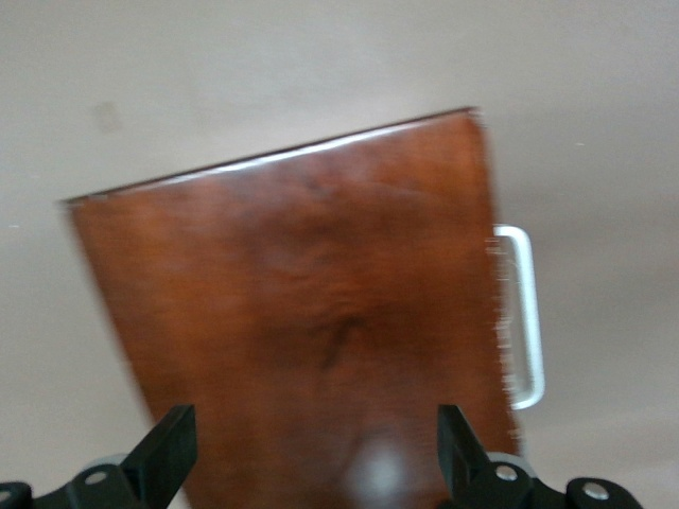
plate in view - no
